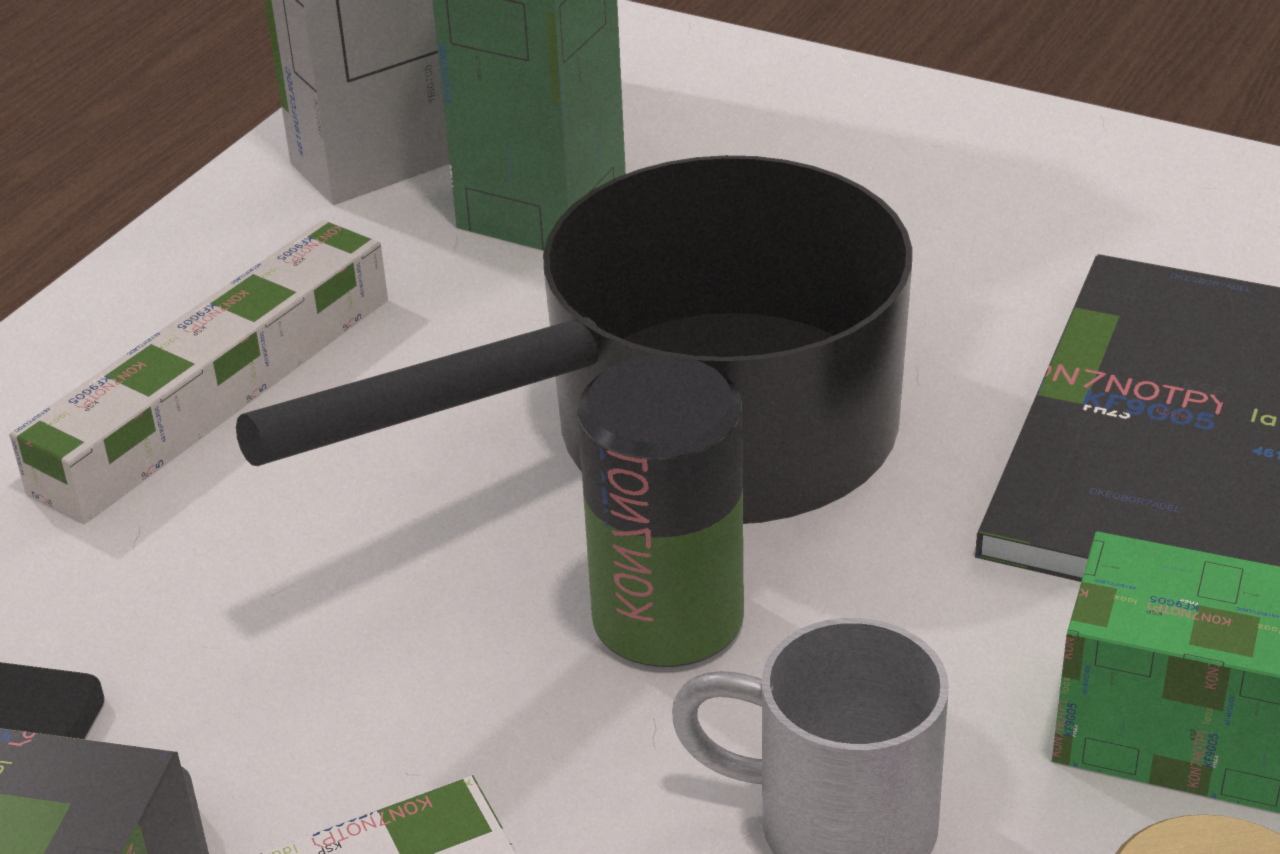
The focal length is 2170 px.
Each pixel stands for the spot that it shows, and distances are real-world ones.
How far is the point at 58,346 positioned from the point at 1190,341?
57.4 cm

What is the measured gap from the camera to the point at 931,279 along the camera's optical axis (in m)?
1.14

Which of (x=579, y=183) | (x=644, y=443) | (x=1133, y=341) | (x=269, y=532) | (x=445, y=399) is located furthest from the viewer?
(x=579, y=183)

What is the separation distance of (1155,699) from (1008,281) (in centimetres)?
35.5

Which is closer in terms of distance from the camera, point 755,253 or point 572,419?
point 572,419

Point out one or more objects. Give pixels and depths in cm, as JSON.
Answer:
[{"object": "box", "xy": [198, 370], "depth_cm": 103.8}, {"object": "can", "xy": [663, 508], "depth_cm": 86.0}]

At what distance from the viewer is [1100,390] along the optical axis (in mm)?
1035

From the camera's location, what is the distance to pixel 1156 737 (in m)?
0.84

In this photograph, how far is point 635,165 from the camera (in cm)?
124.1

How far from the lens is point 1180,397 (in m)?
1.03

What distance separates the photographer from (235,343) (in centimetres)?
105.4

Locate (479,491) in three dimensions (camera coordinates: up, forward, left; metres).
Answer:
(-0.030, 1.016, 0.075)

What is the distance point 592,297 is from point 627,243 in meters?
0.03

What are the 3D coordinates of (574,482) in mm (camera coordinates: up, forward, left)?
(-26, 1019, 31)

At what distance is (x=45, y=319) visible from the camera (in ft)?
3.74

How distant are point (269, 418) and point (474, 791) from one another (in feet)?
0.88

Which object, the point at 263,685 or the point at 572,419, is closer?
the point at 263,685

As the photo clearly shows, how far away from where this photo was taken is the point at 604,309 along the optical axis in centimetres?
108.1
